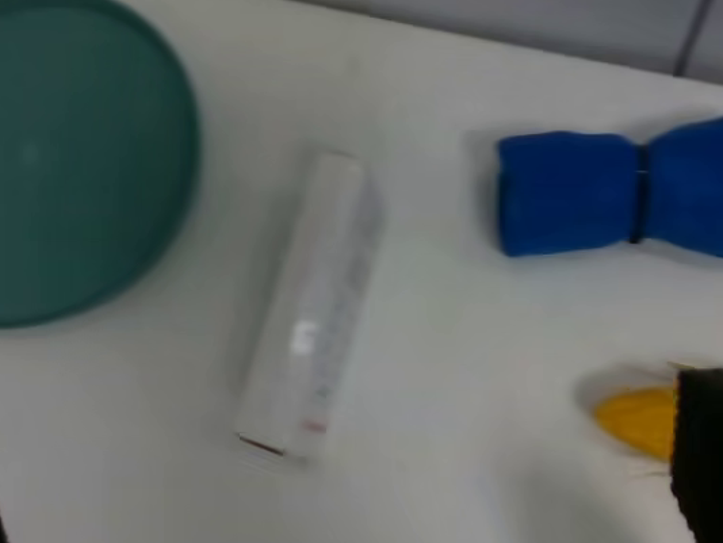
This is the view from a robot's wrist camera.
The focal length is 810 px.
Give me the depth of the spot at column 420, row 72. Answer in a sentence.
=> The spot at column 420, row 72 is at a depth of 21.1 in.
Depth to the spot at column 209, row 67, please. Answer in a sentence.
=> From the lens, the spot at column 209, row 67 is about 22.2 in away.
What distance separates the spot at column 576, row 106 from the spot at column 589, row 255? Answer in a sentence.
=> Between the spot at column 576, row 106 and the spot at column 589, row 255, the distance is 3.9 in.
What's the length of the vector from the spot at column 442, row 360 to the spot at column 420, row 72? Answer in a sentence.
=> In the real scene, the spot at column 442, row 360 and the spot at column 420, row 72 are separated by 7.6 in, point to point.
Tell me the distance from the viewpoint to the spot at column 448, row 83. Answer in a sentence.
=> From where the picture was taken, the spot at column 448, row 83 is about 20.9 in away.
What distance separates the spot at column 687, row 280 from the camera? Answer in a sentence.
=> Along the camera's viewing axis, the spot at column 687, row 280 is 18.4 in out.
